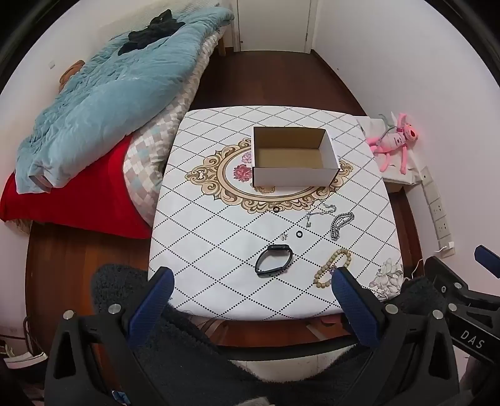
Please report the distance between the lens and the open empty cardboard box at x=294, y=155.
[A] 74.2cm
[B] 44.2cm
B
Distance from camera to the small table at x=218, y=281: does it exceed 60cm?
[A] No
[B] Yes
A
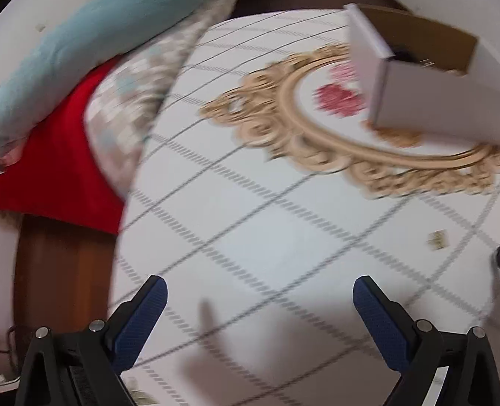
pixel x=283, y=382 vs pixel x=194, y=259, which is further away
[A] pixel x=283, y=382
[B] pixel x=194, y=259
B
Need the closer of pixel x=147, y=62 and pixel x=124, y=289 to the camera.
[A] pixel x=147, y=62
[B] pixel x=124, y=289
B
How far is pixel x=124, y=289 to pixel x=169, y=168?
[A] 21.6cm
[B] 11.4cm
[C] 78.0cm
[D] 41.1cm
B
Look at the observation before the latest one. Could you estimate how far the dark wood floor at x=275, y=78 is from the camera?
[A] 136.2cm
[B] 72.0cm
A
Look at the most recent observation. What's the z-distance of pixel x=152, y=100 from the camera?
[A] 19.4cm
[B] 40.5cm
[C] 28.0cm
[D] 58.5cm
C
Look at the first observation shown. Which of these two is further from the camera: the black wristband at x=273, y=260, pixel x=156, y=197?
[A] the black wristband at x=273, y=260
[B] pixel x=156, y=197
B
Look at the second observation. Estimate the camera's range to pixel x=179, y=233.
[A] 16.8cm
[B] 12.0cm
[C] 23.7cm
A
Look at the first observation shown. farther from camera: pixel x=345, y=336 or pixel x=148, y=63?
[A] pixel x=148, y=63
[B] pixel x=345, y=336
A
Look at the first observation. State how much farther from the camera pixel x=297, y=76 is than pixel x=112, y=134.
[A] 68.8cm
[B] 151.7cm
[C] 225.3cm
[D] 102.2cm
D
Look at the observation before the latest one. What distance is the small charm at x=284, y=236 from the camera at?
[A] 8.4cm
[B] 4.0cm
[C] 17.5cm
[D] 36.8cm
D
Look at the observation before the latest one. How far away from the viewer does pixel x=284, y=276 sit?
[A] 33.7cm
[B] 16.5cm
A
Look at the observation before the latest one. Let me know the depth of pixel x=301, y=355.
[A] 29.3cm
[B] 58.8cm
A
